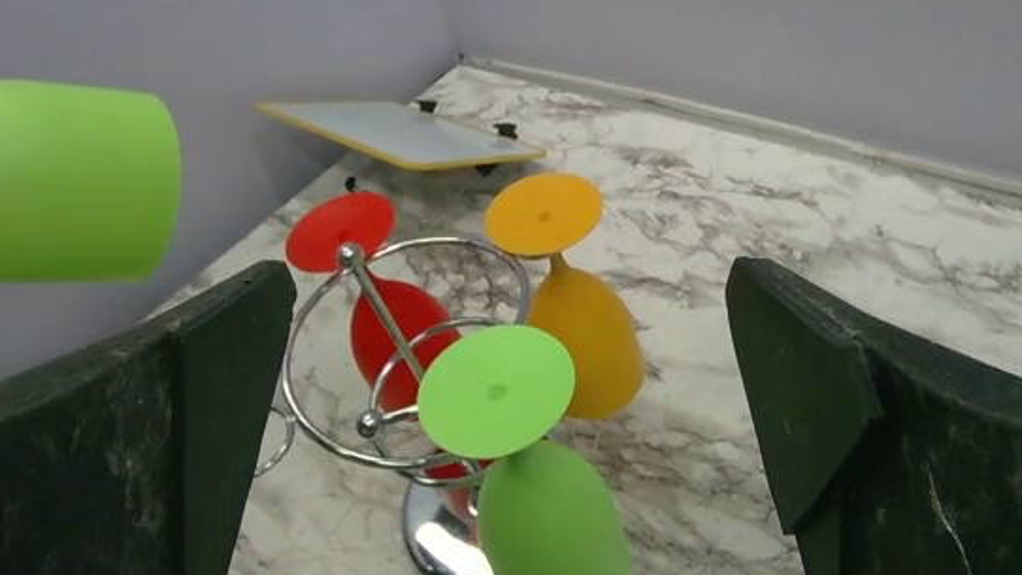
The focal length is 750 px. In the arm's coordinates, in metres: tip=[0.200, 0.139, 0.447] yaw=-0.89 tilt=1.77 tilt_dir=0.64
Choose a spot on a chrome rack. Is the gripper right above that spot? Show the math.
Chrome rack: pixel (404, 347)
Going straight down, the gripper lands: below the picture
Error right in the picture: about -0.137 m
Error up in the picture: about 0.206 m
Picture right, in the arm's axes = (cos(yaw), sin(yaw)) = (cos(-0.89), sin(-0.89)) = (0.629, -0.777)
Picture up, in the arm's axes = (-sin(yaw), cos(yaw)) = (0.777, 0.629)
Move = error right * picture right + error up * picture up = -0.137 * (0.629, -0.777) + 0.206 * (0.777, 0.629) = (0.074, 0.236) m
Target = tip + move = (0.200, 0.139) + (0.074, 0.236) = (0.274, 0.375) m
Length of the move = sqrt(0.074^2 + 0.236^2) = 0.247 m
Lined up (within 0.02 m)? 0.247 >= 0.02, so no
